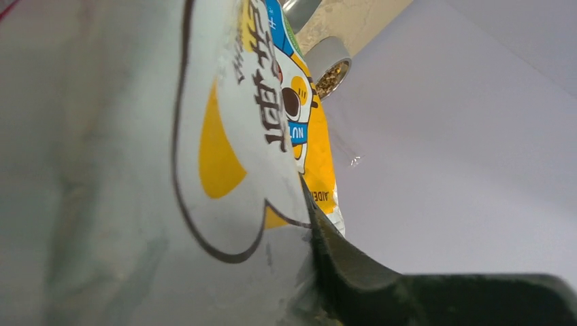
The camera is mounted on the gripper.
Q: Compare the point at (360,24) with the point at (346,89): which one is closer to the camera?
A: The point at (360,24), by the look of it.
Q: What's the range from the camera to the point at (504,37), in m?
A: The depth is 0.738 m.
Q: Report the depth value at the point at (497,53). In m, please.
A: 0.761 m or so.
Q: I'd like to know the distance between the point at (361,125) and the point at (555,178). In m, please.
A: Around 0.479 m, point to point.
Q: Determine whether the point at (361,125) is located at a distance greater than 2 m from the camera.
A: No.
